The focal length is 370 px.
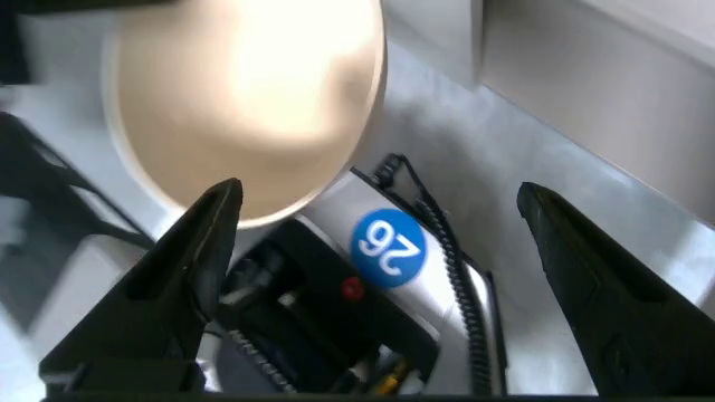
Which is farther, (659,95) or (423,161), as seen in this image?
(423,161)

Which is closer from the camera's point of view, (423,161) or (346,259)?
(346,259)

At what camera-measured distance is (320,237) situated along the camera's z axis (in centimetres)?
46.8

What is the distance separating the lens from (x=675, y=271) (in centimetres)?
52.2

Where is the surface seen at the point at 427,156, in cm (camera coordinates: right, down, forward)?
(12.5, -7.9, 65.5)

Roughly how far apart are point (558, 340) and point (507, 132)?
347 millimetres

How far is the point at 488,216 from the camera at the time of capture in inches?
24.44

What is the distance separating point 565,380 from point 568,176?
1.073 feet

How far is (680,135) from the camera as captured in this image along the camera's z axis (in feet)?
1.460

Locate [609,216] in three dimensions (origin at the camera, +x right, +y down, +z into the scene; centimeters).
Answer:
(38.0, 2.3, 54.8)

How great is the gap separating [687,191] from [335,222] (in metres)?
0.434

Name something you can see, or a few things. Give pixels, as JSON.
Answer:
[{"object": "large bowl", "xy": [251, 101]}]

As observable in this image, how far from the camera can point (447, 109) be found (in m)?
0.638

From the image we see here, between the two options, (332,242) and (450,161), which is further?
(450,161)

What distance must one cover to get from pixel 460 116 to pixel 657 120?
0.268 metres

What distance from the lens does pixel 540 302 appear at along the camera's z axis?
595 mm

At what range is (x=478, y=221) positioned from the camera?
0.628 metres

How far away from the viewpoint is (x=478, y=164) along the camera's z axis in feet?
2.049
